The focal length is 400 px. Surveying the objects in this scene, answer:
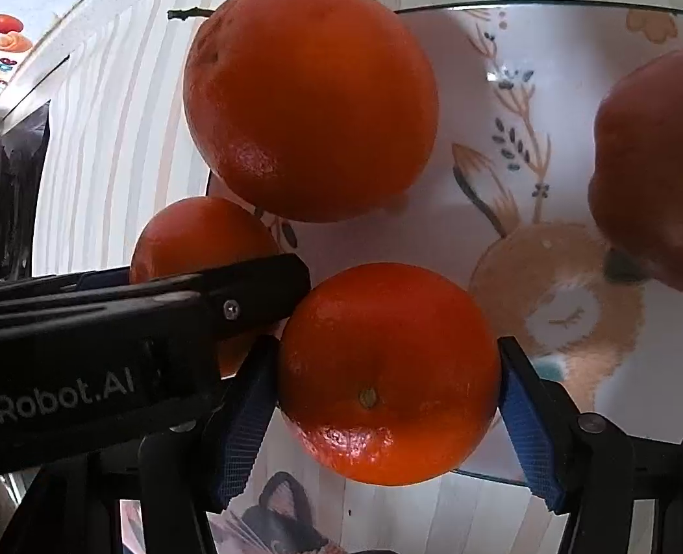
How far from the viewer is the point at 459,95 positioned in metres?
0.132

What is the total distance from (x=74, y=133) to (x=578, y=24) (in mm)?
433

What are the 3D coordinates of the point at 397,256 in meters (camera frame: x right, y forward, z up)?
(0.021, 0.150, 0.008)

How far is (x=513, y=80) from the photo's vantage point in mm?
120

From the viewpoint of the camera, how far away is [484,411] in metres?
0.091

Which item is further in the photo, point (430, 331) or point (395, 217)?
point (395, 217)

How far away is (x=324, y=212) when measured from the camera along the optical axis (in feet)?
0.363

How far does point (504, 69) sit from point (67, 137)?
428mm

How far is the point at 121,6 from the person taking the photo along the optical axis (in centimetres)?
28.2

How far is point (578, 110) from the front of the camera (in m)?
0.112

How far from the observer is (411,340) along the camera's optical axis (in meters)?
0.090

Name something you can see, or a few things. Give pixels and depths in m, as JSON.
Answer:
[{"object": "orange", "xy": [389, 374], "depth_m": 0.090}]

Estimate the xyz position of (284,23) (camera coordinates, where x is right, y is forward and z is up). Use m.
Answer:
(-0.016, 0.084, 0.062)

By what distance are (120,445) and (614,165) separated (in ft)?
0.422

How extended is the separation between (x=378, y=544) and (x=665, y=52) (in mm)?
241

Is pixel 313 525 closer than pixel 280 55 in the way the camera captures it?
No

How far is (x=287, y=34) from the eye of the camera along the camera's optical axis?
84mm

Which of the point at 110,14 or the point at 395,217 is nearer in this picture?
the point at 395,217
